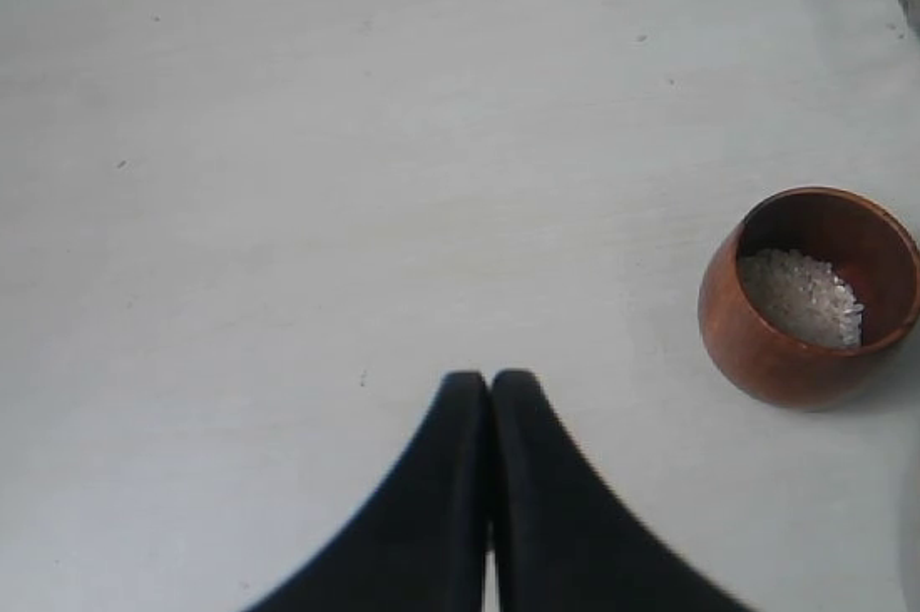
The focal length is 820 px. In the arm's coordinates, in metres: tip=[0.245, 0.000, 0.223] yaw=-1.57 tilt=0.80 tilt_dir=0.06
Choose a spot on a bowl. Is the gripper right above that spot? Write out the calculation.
Bowl: at (840, 228)
Going straight down, the gripper lands at: (513, 544)
Gap right in the picture ≈ 0.131 m
Gap up in the picture ≈ 0.114 m
Picture right, in the arm's axes = (cos(yaw), sin(yaw)) = (cos(-1.57), sin(-1.57)) = (0.001, -1.000)
Picture up, in the arm's axes = (-sin(yaw), cos(yaw)) = (1.000, 0.001)
Move = gap right × picture right + gap up × picture up = 0.131 × (0.001, -1.000) + 0.114 × (1.000, 0.001) = (0.114, -0.131) m
Goal = tip + move = (0.245, 0.000) + (0.114, -0.131) = (0.359, -0.131) m
Length of the move = √(0.114² + (-0.131)²) = 0.174 m
Lined up (within 0.02 m)? 0.174 ≥ 0.02, so no
